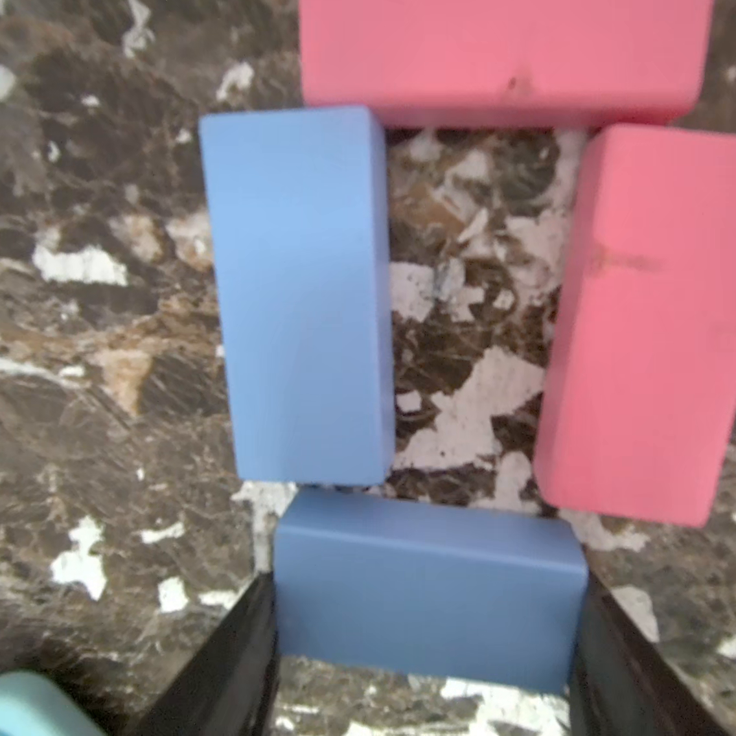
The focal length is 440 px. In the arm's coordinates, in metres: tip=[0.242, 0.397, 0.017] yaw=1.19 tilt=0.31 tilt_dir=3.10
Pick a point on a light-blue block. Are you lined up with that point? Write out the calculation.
Light-blue block: pixel (429, 598)
Where the gripper would land: (423, 596)
Offset right in the image ≈ 0.003 m
Offset up in the image ≈ 0.007 m
Image right, in the arm's axes = (cos(yaw), sin(yaw)) = (cos(1.19), sin(1.19)) = (0.372, 0.928)
Image up, in the arm's axes = (-sin(yaw), cos(yaw)) = (-0.928, 0.372)
Move = offset right × image right + offset up × image up = 0.003 × (0.372, 0.928) + 0.007 × (-0.928, 0.372) = (-0.005, 0.005) m
New position = tip + move = (0.242, 0.397) + (-0.005, 0.005) = (0.237, 0.402) m
Length of the move = √((-0.005)² + 0.005²) = 0.007 m
Lined up (within 0.02 m)? 0.007 < 0.02, so yes
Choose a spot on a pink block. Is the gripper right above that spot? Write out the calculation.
Pink block: pixel (664, 322)
Where the gripper would land: (423, 596)
Offset right in the image ≈ 0.041 m
Offset up in the image ≈ 0.057 m
Image right, in the arm's axes = (cos(yaw), sin(yaw)) = (cos(1.19), sin(1.19)) = (0.372, 0.928)
Image up, in the arm's axes = (-sin(yaw), cos(yaw)) = (-0.928, 0.372)
Move = offset right × image right + offset up × image up = 0.041 × (0.372, 0.928) + 0.057 × (-0.928, 0.372) = (-0.038, 0.059) m
New position = tip + move = (0.242, 0.397) + (-0.038, 0.059) = (0.204, 0.456) m
Length of the move = √((-0.038)² + 0.059²) = 0.070 m
Lined up (within 0.02 m)? 0.070 ≥ 0.02, so no
